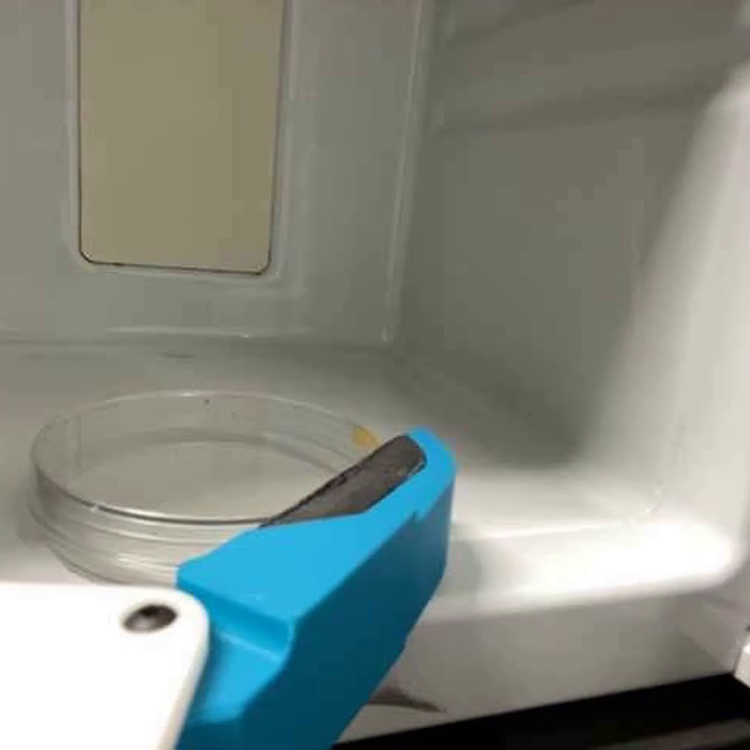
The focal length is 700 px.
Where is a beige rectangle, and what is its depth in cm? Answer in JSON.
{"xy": [178, 74], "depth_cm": 35.8}
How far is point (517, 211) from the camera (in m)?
0.30
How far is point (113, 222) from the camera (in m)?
0.37
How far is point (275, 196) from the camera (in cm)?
38.9
